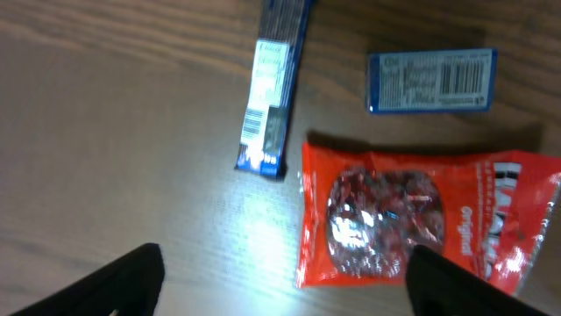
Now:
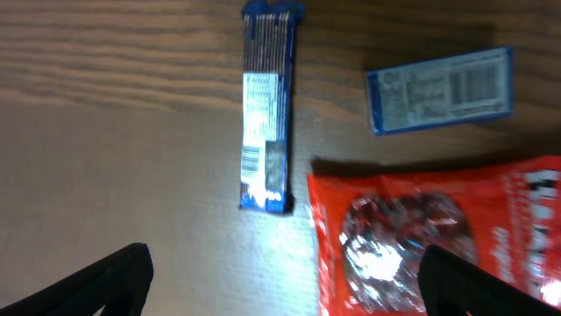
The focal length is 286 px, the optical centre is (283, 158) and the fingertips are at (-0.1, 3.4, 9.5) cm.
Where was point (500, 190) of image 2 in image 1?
[471, 175]
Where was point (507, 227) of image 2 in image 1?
[473, 208]
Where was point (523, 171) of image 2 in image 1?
[493, 161]
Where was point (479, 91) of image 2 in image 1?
[464, 84]
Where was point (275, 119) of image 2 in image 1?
[281, 87]
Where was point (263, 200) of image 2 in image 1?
[258, 162]
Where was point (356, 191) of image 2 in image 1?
[345, 163]
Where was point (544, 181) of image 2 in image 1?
[509, 172]
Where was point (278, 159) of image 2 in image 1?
[278, 124]
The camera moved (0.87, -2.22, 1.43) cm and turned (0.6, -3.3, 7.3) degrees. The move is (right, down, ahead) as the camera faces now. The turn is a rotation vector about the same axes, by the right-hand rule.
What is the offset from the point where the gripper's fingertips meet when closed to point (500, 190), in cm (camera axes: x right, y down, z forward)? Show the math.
Same point in image 1: (471, 175)
Lens distortion: small
Corrected for the turn = (471, 175) rotated by (-0.6, 3.3, -7.3) degrees = (496, 153)
Shift in y = 153 - 190 = -37 px
Pixels from centre = 153 - 158 = -5 px
Depth = (focal length * move down - pixels from centre * move ahead) / shift = (286 * (-2.22) - (-5) * 1.43) / (-37) = (-634.92 - (-7.15)) / (-37) = -627.77 / (-37) = 17.0 cm
Right of the camera: about 13.1 cm
Down from the camera: about 1.9 cm
Offset = (right, down, depth) - fingertips = (13.1, 1.9, 17.0) - (-0.1, 3.4, 9.5) = (13.2, -1.5, 7.5) cm
Between the fingers? no
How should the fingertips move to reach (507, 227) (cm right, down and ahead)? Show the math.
Same point in image 1: (473, 208)
Lens distortion: small
Corrected for the turn = (473, 208) rotated by (-0.6, 3.3, -7.3) degrees = (503, 187)
Shift in y = 187 - 227 = -40 px
Pixels from centre = 187 - 158 = 29 px
Depth = (focal length * move down - pixels from centre * move ahead) / shift = (286 * (-2.22) - 29 * 1.43) / (-40) = (-634.92 - 41.47) / (-40) = -676.39 / (-40) = 16.9 cm
Right of the camera: about 13.4 cm
Down from the camera: about 4.1 cm
Offset = (right, down, depth) - fingertips = (13.4, 4.1, 16.9) - (-0.1, 3.4, 9.5) = (13.5, 0.7, 7.4) cm
Between the fingers? no
